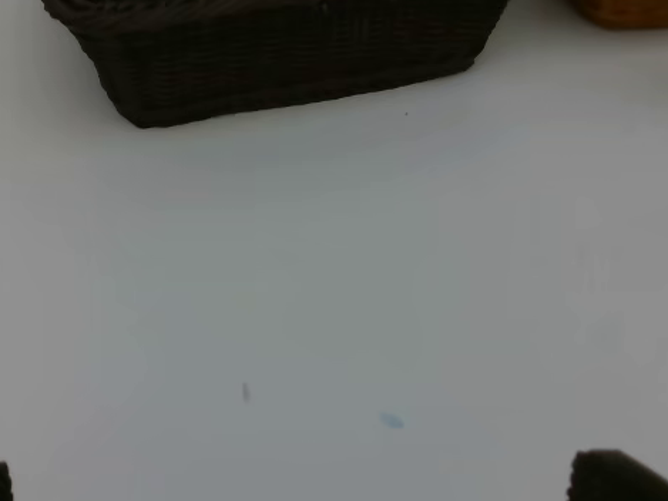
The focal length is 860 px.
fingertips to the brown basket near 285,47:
399 mm.
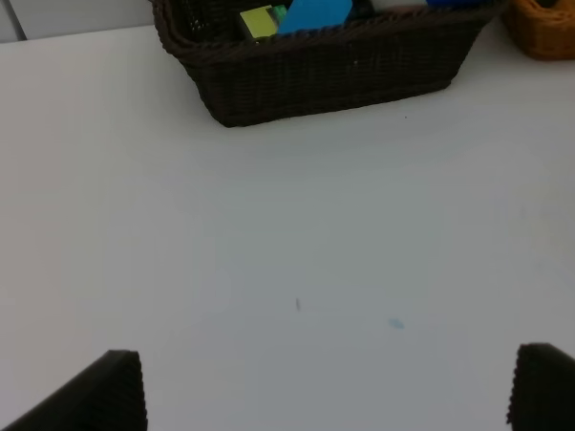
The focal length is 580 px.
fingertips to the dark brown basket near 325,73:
399 mm.
